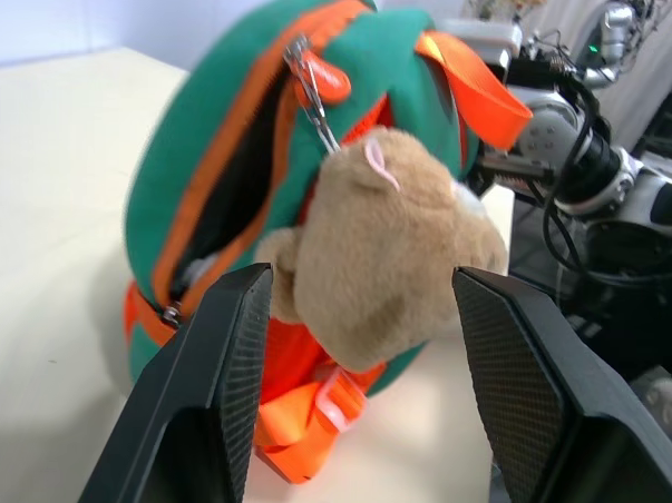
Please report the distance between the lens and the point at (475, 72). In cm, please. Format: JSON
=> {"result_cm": 21.3}
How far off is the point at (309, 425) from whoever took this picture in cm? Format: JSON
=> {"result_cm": 25.8}
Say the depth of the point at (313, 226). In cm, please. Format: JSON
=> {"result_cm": 13.8}
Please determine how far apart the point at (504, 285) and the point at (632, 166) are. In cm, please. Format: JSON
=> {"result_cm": 33.9}
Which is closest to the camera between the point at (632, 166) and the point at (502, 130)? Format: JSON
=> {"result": "point at (502, 130)"}
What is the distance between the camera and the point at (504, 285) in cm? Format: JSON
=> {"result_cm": 8.4}
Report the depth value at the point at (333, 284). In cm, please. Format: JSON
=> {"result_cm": 13.4}
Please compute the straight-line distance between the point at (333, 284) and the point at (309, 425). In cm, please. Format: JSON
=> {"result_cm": 15.6}
